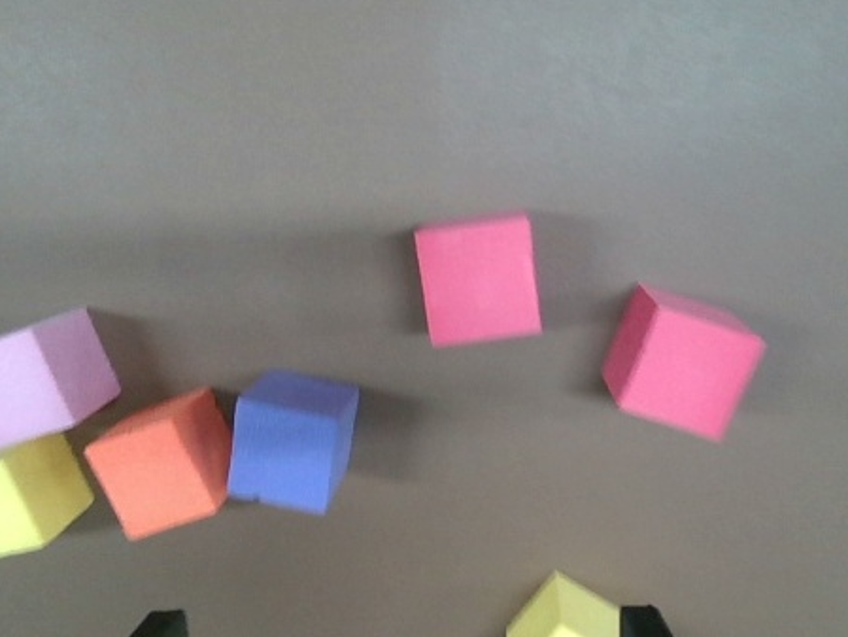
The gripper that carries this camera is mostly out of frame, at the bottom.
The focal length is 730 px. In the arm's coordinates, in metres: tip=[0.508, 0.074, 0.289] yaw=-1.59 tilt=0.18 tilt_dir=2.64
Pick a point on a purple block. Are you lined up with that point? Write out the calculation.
Purple block: at (31, 382)
Going straight down, the gripper lands at: (465, 345)
Error right in the image ≈ -0.246 m
Error up in the image ≈ -0.024 m
Image right, in the arm's axes = (cos(yaw), sin(yaw)) = (cos(-1.59), sin(-1.59)) = (-0.019, -1.000)
Image up, in the arm's axes = (-sin(yaw), cos(yaw)) = (1.000, -0.019)
Move = error right × image right + error up × image up = -0.246 × (-0.019, -1.000) + (-0.024) × (1.000, -0.019) = (-0.019, 0.246) m
Goal = tip + move = (0.508, 0.074) + (-0.019, 0.246) = (0.489, 0.320) m
Distance to move = √((-0.019)² + 0.246²) = 0.247 m
Lined up (within 0.02 m)? 0.247 ≥ 0.02, so no
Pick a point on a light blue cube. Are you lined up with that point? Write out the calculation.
Light blue cube: at (291, 439)
Going straight down, the gripper lands at: (465, 345)
Error right in the image ≈ -0.097 m
Error up in the image ≈ -0.055 m
Image right, in the arm's axes = (cos(yaw), sin(yaw)) = (cos(-1.59), sin(-1.59)) = (-0.019, -1.000)
Image up, in the arm's axes = (-sin(yaw), cos(yaw)) = (1.000, -0.019)
Move = error right × image right + error up × image up = -0.097 × (-0.019, -1.000) + (-0.055) × (1.000, -0.019) = (-0.053, 0.098) m
Goal = tip + move = (0.508, 0.074) + (-0.053, 0.098) = (0.455, 0.172) m
Distance to move = √((-0.053)² + 0.098²) = 0.111 m
Lined up (within 0.02 m)? 0.111 ≥ 0.02, so no
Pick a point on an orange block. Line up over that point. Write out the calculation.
Orange block: at (161, 462)
Going straight down, the gripper lands at: (465, 345)
Error right in the image ≈ -0.176 m
Error up in the image ≈ -0.071 m
Image right, in the arm's axes = (cos(yaw), sin(yaw)) = (cos(-1.59), sin(-1.59)) = (-0.019, -1.000)
Image up, in the arm's axes = (-sin(yaw), cos(yaw)) = (1.000, -0.019)
Move = error right × image right + error up × image up = -0.176 × (-0.019, -1.000) + (-0.071) × (1.000, -0.019) = (-0.068, 0.177) m
Goal = tip + move = (0.508, 0.074) + (-0.068, 0.177) = (0.440, 0.251) m
Distance to move = √((-0.068)² + 0.177²) = 0.190 m
Lined up to begin with (within 0.02 m)? 0.190 ≥ 0.02, so no
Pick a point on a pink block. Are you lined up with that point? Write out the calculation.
Pink block: at (682, 360)
Going straight down, the gripper lands at: (465, 345)
Error right in the image ≈ 0.114 m
Error up in the image ≈ -0.006 m
Image right, in the arm's axes = (cos(yaw), sin(yaw)) = (cos(-1.59), sin(-1.59)) = (-0.019, -1.000)
Image up, in the arm's axes = (-sin(yaw), cos(yaw)) = (1.000, -0.019)
Move = error right × image right + error up × image up = 0.114 × (-0.019, -1.000) + (-0.006) × (1.000, -0.019) = (-0.008, -0.114) m
Goal = tip + move = (0.508, 0.074) + (-0.008, -0.114) = (0.500, -0.040) m
Distance to move = √((-0.008)² + (-0.114)²) = 0.114 m
Lined up (within 0.02 m)? 0.114 ≥ 0.02, so no
